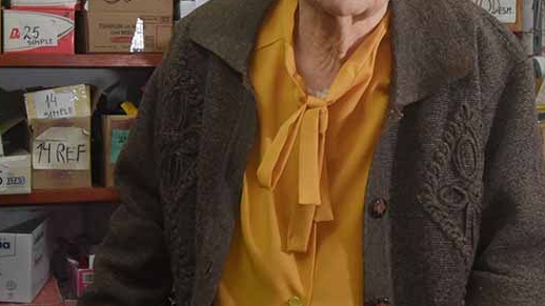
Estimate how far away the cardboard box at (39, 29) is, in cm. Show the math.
Endpoints: (2, 31), (75, 32)
Real span ≈ 24.9 cm
Span in the image = √((75 - 2)² + (32 - 31)²) = 73 px
Focal length ≈ 860 px
Distance = focal length × real span / span in the image = 860 × 24.9 / 73 = 293.3 cm
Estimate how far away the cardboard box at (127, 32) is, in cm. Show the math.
Endpoints: (81, 34), (171, 35)
Real span ≈ 31.1 cm
Span in the image = √((171 - 81)² + (35 - 34)²) = 90 px
Distance = focal length × real span / span in the image = 860 × 31.1 / 90 = 297.2 cm
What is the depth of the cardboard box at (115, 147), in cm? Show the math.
Endpoints: (129, 115), (105, 186)
Real span ≈ 26.0 cm
Span in the image = √((129 - 105)² + (186 - 115)²) = 75 px
Distance = focal length × real span / span in the image = 860 × 26.0 / 75 = 298.1 cm
